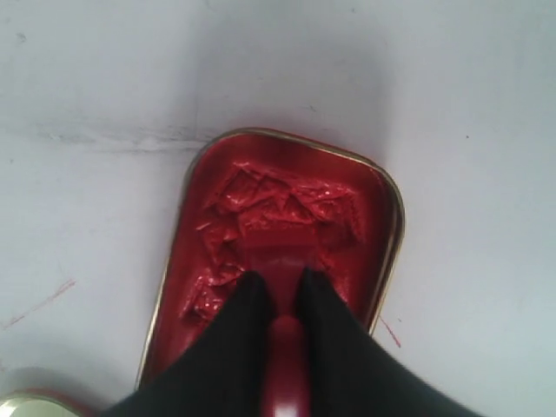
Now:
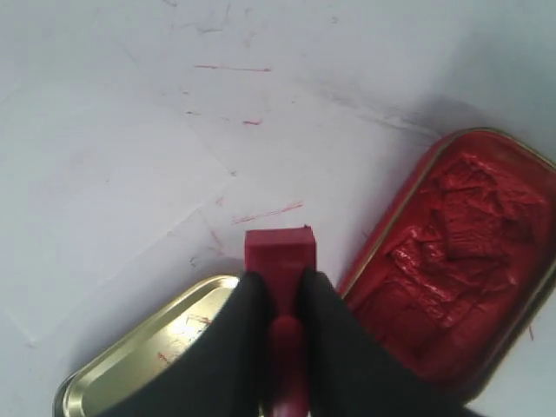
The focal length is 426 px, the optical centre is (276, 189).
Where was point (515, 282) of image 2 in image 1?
[346, 299]
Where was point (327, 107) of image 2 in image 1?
[56, 153]
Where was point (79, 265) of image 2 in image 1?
out of view
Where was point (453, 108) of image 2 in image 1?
[213, 108]
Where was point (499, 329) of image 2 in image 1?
hidden
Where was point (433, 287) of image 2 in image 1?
hidden
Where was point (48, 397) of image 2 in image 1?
out of view
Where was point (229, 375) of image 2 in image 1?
on the gripper
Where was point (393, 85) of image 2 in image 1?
[128, 101]
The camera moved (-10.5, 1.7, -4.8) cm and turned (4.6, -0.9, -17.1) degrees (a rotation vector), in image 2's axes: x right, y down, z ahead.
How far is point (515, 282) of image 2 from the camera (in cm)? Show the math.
Match in image 1: (346, 299)
Lens distortion: small
With the camera's turn undone = (346, 299) rotated by (-4.6, 0.9, 17.1) degrees = (313, 353)
Parallax in x = 313 - 515 = -202 px
Pixels from centre = 313 - 276 = 37 px
Depth = (focal length * move right - pixels from centre * move ahead) / parallax = (426 * (-10.5) - 37 * (-4.8)) / (-202) = (-4473 - (-177.6)) / (-202) = -4295.4 / (-202) = 21.3 cm
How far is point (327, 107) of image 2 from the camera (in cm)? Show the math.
Match in image 1: (56, 153)
Lens distortion: small
With the camera's turn undone = (56, 153) rotated by (-4.6, 0.9, 17.1) degrees = (81, 126)
Parallax in x = 81 - 327 = -246 px
Pixels from centre = 81 - 276 = -195 px
Depth = (focal length * move right - pixels from centre * move ahead) / parallax = (426 * (-10.5) - (-195) * (-4.8)) / (-246) = (-4473 - 936) / (-246) = -5409 / (-246) = 22.0 cm
